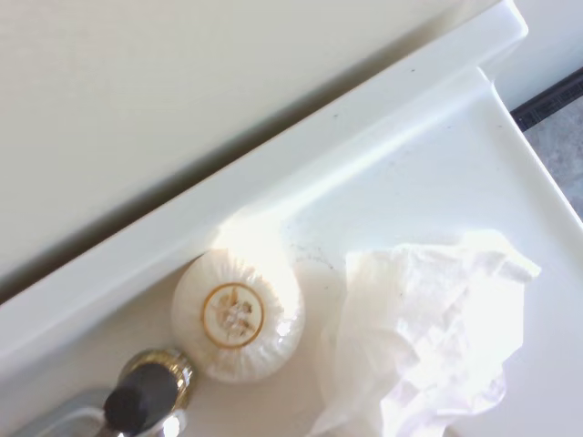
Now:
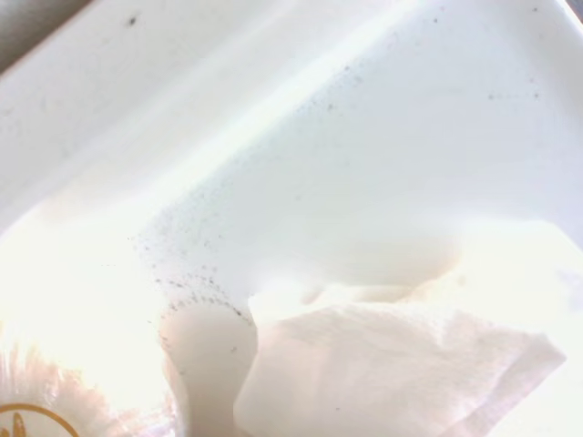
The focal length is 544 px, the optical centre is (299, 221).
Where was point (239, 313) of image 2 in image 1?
[331, 267]
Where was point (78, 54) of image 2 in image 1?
[313, 127]
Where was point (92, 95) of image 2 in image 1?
[315, 142]
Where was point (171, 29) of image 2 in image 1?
[347, 122]
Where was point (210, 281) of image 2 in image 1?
[319, 249]
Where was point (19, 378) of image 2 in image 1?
[237, 271]
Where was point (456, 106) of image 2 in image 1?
[455, 173]
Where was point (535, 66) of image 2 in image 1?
[496, 157]
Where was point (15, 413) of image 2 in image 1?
[234, 287]
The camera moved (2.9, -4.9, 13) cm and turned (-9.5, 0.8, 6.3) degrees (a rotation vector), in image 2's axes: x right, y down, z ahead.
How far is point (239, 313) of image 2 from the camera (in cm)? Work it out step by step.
In image 1: (331, 267)
Lens distortion: small
Corrected for the turn = (331, 267) rotated by (9.5, -0.8, -6.3) degrees = (323, 173)
Disparity in y = 173 - 313 = -140 px
Pixels from centre = 173 - 221 = -48 px
Depth = (focal length · move down - pixels from centre · move ahead) / disparity = (544 · (-4.9) - (-48) · 13) / (-140) = (-2665.6 - (-624)) / (-140) = -2041.6 / (-140) = 14.6 cm
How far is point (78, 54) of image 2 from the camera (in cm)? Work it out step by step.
In image 1: (313, 127)
Lens distortion: small
Corrected for the turn = (313, 127) rotated by (9.5, -0.8, -6.3) degrees = (290, 30)
Disparity in x = 290 - 78 = 212 px
Pixels from centre = 290 - 299 = -9 px
Depth = (focal length · move right - pixels from centre · move ahead) / disparity = (544 · 2.9 - (-9) · 13) / 212 = (1577.6 - (-117)) / 212 = 1694.6 / 212 = 8.0 cm
